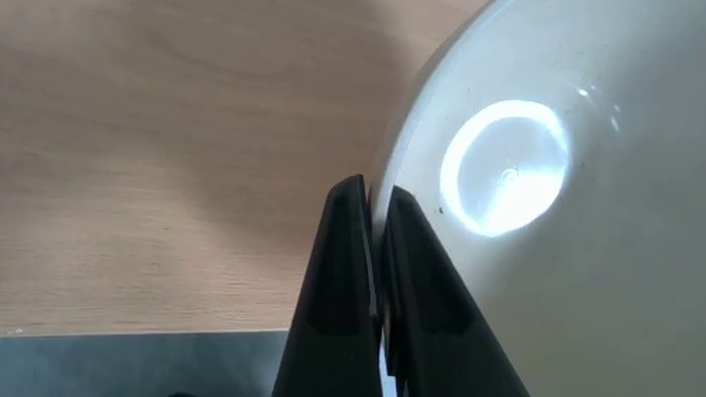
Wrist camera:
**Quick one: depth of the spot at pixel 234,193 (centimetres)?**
18.1 centimetres

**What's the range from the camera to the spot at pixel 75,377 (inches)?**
30.6 inches

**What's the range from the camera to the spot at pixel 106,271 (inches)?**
6.0 inches

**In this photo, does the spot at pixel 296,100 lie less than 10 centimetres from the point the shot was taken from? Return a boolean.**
false

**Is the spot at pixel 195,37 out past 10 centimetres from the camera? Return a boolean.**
true

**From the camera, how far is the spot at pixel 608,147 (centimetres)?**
17.3 centimetres

